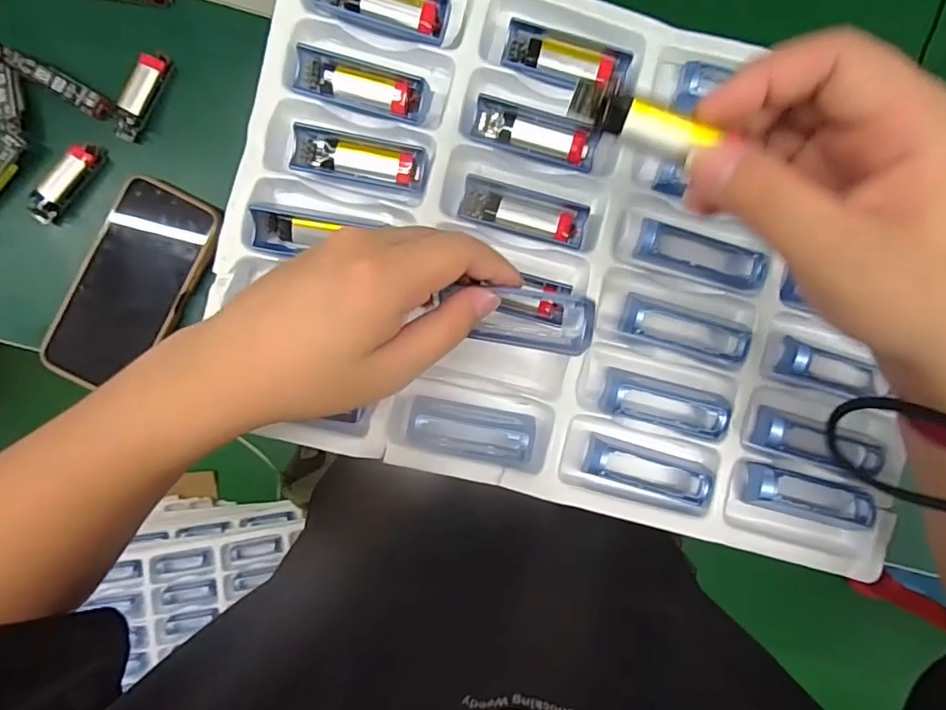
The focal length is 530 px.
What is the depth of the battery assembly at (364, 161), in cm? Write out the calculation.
Endpoints: (296, 149), (421, 170)
Physical size ≈ 7.8 cm
Size in the image = √((421 − 296)² + (170 − 149)²) = 127 px
Depth = focal length × physical size / size in the image = 530 × 7.8 / 127 = 32.6 cm
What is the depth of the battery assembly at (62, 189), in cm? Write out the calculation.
Endpoints: (96, 145), (36, 220)
Physical size ≈ 7.1 cm
Size in the image = √((96 − 36)² + (220 − 145)²) = 96 px
Depth = focal length × physical size / size in the image = 530 × 7.1 / 96 = 39.2 cm
